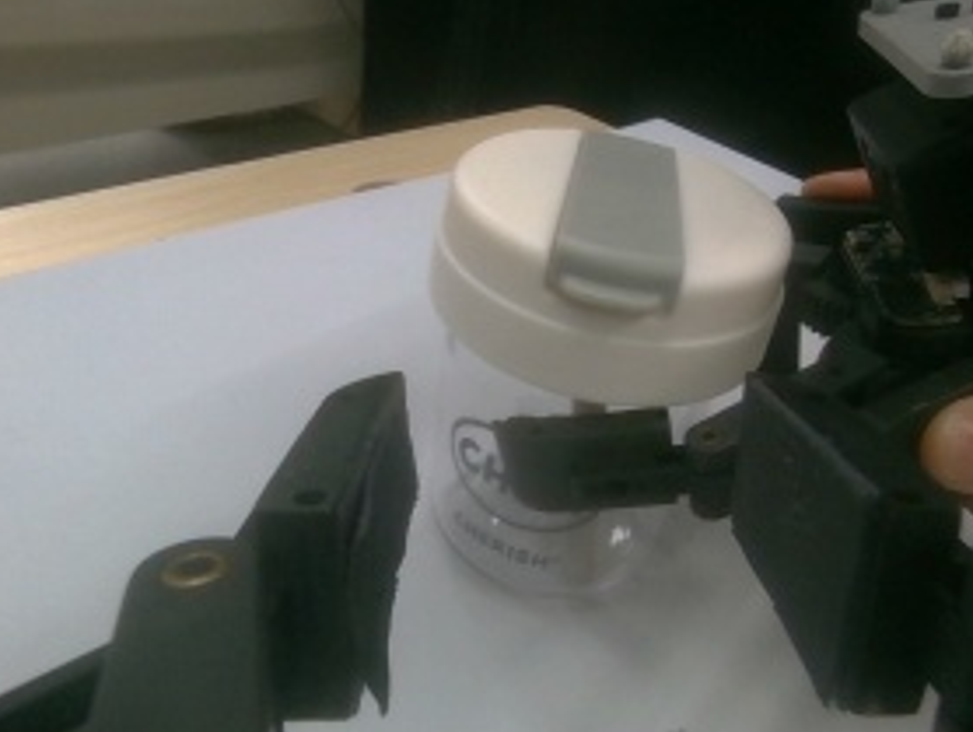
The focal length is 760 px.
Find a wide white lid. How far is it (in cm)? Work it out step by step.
Position in the image: (628, 344)
Edge pixels: (443, 228), (776, 311)
Span in the image = sqrt((776 - 443)**2 + (311 - 228)**2) = 343 px
True span ~ 7.3 cm
Depth = focal length * true span / span in the image = 760 * 7.3 / 343 = 16.2 cm
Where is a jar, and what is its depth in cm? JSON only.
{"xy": [610, 246], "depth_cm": 14.6}
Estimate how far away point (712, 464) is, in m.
0.159
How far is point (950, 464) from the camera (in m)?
0.141
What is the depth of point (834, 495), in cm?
7.8
